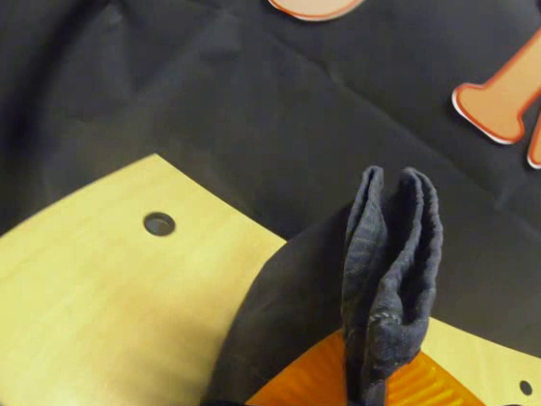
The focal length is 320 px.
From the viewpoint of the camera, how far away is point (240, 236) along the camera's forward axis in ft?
2.072

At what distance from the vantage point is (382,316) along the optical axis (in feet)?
0.269

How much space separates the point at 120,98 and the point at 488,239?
2.895 ft

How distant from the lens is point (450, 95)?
14.06 inches

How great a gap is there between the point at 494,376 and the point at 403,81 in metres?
0.701

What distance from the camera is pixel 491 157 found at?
0.361m

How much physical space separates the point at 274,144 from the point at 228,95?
154 mm

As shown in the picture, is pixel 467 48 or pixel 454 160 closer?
pixel 467 48

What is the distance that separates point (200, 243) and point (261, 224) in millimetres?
167

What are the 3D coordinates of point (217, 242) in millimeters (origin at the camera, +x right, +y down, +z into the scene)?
(-104, 84, 590)

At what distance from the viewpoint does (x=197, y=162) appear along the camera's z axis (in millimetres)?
709

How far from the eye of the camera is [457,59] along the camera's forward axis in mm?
327

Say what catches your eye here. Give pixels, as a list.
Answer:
- table (81, 309)
- jeans (390, 270)

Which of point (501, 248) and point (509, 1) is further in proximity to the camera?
point (501, 248)

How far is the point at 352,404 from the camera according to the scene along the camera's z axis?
0.258 feet

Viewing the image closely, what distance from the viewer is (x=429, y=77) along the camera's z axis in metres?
0.365

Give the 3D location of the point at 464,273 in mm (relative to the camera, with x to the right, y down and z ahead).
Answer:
(354, 156, 482)

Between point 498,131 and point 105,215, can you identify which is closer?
point 498,131
